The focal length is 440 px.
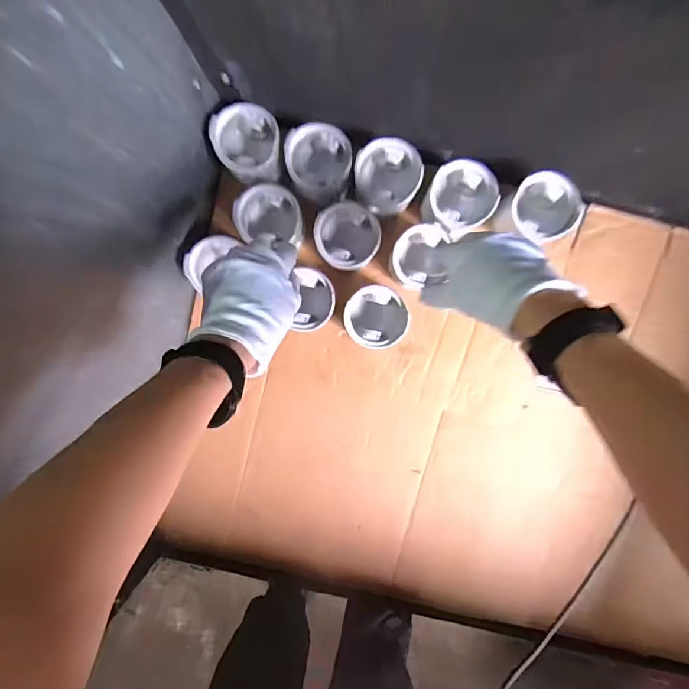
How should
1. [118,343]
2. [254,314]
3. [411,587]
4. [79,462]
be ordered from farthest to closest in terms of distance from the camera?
[411,587]
[118,343]
[254,314]
[79,462]

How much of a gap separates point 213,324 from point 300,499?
17.29 inches

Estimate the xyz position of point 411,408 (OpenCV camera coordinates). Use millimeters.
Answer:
(105, 100, 691)

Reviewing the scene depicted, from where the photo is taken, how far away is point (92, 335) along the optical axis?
0.46 metres

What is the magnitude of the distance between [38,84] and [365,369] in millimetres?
505

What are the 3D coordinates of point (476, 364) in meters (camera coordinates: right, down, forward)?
(0.198, 0.031, 0.659)

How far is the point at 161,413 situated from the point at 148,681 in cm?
99.7

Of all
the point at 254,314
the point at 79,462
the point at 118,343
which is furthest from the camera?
the point at 118,343

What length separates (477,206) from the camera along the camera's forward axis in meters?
0.59

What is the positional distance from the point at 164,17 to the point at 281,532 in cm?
69.2

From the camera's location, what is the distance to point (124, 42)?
14.76 inches

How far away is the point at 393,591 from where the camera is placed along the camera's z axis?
71.5cm

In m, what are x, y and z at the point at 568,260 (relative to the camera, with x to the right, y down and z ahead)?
(0.333, -0.124, 0.652)

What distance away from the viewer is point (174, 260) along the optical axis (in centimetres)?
57.9

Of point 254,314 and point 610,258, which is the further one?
point 610,258

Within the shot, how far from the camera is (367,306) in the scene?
0.64 m

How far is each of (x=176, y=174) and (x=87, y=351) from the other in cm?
23.1

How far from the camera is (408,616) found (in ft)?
2.42

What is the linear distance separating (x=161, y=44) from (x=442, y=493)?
27.57 inches

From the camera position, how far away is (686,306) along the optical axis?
0.64m

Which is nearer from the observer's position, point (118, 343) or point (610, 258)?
point (118, 343)

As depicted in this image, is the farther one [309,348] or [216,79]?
[309,348]

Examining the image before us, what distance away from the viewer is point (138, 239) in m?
0.49
